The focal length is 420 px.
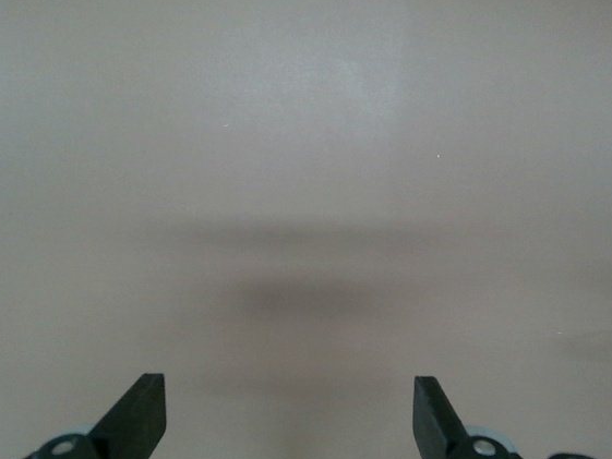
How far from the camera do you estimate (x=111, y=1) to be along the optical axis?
0.51 meters

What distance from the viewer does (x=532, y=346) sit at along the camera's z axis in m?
0.59

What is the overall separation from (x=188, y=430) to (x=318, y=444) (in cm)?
19.2

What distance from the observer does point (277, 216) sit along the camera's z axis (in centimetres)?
55.6

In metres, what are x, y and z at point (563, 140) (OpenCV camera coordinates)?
(0.332, -0.115, 0.531)

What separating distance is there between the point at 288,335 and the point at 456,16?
464 mm

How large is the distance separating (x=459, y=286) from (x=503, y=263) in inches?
2.61

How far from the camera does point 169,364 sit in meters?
0.60

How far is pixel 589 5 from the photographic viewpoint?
0.50 metres

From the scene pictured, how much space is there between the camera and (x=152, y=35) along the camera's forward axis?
0.51 m

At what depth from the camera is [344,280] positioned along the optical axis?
573 millimetres

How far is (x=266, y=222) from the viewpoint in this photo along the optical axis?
0.56 meters

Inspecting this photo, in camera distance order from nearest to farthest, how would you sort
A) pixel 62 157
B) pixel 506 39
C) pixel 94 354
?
pixel 506 39, pixel 62 157, pixel 94 354

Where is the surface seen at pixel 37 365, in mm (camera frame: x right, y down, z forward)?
(-378, 192, 603)

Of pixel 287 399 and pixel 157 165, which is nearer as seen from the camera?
pixel 157 165

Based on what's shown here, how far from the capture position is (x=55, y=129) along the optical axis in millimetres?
536

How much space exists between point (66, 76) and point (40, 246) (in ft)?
0.73

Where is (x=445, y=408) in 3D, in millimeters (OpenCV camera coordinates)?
(42, 53, 125)

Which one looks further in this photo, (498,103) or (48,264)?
(48,264)

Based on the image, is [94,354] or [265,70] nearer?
[265,70]

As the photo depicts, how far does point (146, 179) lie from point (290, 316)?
263mm

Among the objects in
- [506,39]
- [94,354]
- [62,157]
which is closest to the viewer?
[506,39]

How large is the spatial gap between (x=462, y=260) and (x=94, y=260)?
494mm
